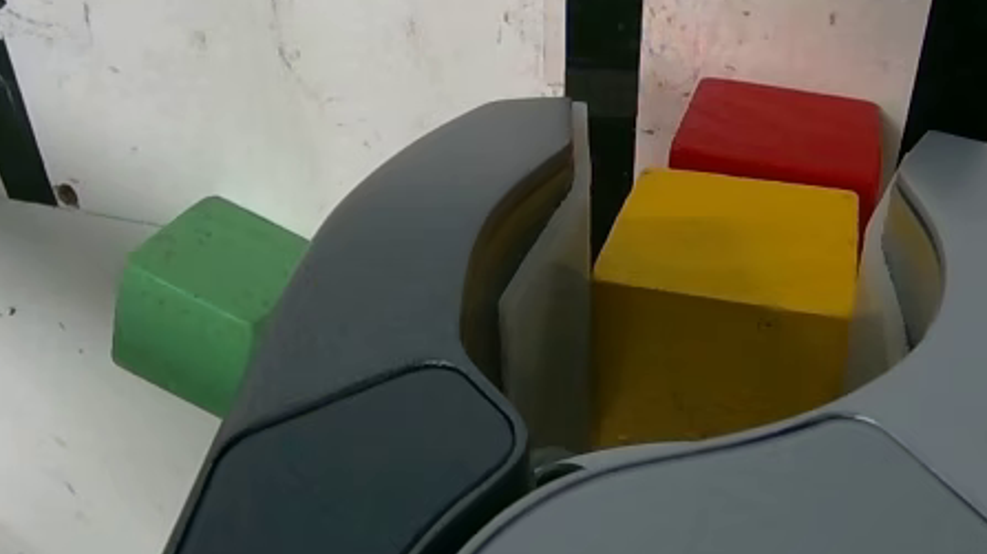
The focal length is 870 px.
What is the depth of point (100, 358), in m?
0.309
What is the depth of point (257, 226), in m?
0.251
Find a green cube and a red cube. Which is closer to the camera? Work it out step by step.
Green cube: at (199, 288), depth ≈ 22.4 cm
Red cube: at (745, 129), depth ≈ 17.4 cm
Depths: 17.4 < 22.4
Answer: red cube
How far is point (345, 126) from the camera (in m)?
0.232
